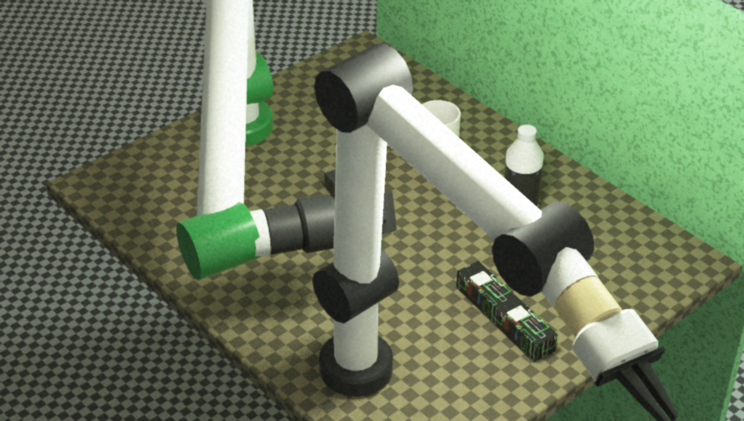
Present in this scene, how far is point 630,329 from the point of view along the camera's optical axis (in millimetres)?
1565

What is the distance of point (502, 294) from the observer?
7.001ft

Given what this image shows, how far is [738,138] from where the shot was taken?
218.2 centimetres

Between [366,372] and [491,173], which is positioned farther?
[366,372]

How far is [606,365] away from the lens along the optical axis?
1536 mm

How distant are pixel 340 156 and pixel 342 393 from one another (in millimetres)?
427

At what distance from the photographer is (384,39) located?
110.68 inches

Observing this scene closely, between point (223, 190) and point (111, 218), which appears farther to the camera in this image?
point (111, 218)

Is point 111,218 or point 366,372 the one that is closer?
point 366,372

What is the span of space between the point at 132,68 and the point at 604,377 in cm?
270.7

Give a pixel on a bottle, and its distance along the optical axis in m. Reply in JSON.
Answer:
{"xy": [525, 164], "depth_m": 2.255}

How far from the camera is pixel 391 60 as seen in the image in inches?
66.47

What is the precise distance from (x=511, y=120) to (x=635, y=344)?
1105 millimetres

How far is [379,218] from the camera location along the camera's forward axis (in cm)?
183.6

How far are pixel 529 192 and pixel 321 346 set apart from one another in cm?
46.2

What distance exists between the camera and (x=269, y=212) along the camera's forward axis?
2001 millimetres

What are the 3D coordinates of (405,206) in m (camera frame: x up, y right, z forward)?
(0.007, 0.058, 2.354)

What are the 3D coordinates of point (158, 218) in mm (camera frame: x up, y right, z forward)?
(-14, -365, 2326)
